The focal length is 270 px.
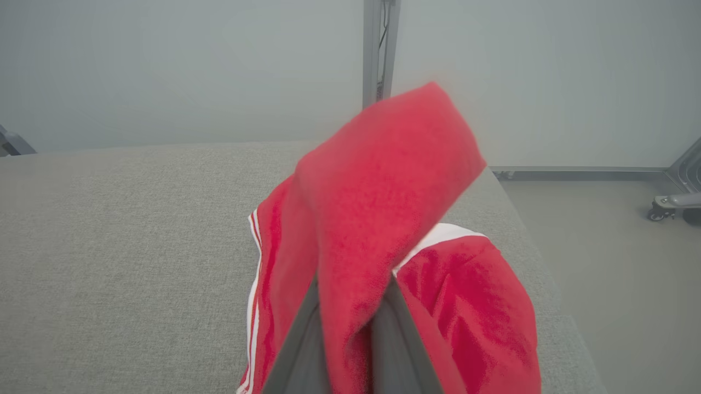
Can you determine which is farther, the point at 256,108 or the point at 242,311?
the point at 256,108

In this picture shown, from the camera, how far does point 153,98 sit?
0.588 m

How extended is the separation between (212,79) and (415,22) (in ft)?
1.401

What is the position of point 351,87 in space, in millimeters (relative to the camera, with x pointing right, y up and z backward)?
(5, 238, -595)

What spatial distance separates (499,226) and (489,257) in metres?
0.101

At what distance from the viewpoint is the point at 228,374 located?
0.673ft

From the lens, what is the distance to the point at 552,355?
219 mm

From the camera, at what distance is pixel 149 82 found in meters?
0.562

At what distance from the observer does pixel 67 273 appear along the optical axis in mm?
255

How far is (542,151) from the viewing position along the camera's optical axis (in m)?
0.754

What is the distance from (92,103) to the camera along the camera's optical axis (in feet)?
1.927

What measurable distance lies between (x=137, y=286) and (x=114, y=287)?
0.073ft

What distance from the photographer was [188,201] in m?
0.321

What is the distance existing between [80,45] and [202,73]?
0.225 meters

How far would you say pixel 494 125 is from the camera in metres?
0.682

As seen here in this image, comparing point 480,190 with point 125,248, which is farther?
point 480,190

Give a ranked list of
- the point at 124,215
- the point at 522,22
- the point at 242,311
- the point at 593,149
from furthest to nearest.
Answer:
the point at 593,149 > the point at 522,22 > the point at 124,215 > the point at 242,311

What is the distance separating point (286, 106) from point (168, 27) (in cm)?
25.7

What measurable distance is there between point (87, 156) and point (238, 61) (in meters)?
0.311

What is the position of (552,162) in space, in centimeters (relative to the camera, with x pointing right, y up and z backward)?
(59.8, 9.8, -78.7)

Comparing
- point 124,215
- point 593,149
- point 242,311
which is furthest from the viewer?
point 593,149

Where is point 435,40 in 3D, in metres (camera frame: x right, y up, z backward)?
(0.171, 0.308, -0.532)

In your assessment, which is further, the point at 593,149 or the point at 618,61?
the point at 593,149
